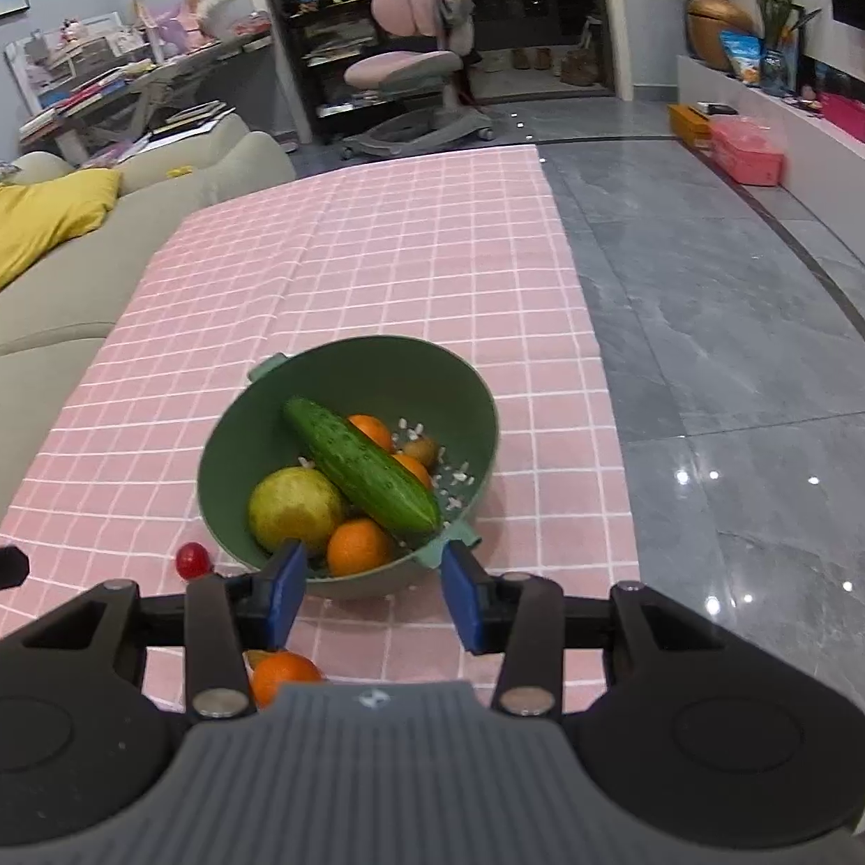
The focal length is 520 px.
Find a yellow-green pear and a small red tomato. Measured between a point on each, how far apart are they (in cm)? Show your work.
Yellow-green pear: at (296, 506), depth ≈ 32.3 cm
Small red tomato: at (193, 560), depth ≈ 35.9 cm
Difference in the image plane ≈ 9.8 cm
Depth difference = 35.9 − 32.3 = 3.6 cm
Distance = √(difference in the image plane² + depth difference²) = √(9.8² + 3.6²) = 10.4 cm
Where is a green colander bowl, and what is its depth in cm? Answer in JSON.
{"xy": [244, 447], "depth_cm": 37.1}
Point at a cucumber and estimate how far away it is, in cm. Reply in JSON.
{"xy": [363, 471], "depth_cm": 31.3}
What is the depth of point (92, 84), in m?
1.264
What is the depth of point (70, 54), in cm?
137.2
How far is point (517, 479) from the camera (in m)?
0.363
